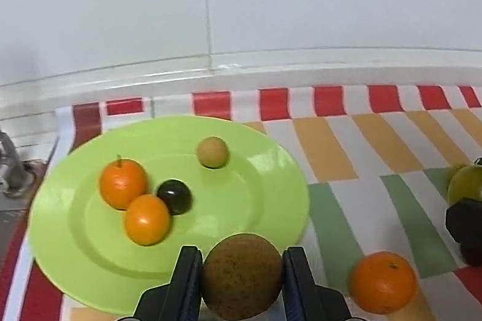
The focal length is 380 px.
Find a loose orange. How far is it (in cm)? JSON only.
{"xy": [384, 284], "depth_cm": 20.2}
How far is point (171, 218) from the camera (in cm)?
28.2
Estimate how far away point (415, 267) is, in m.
0.243
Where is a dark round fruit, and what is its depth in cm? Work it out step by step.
Location: (174, 195)
Opposite edges: (165, 181), (187, 211)
Apparent size = sqrt((187 - 165)**2 + (211 - 181)**2) = 37 px
Physical size ~ 2.9 cm
Depth = focal length * physical size / apparent size = 380 * 2.9 / 37 = 29.8 cm
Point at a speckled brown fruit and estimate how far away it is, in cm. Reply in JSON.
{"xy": [242, 274], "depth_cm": 10.6}
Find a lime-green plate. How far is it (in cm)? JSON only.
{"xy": [263, 198], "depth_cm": 29.2}
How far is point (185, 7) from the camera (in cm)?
36.3
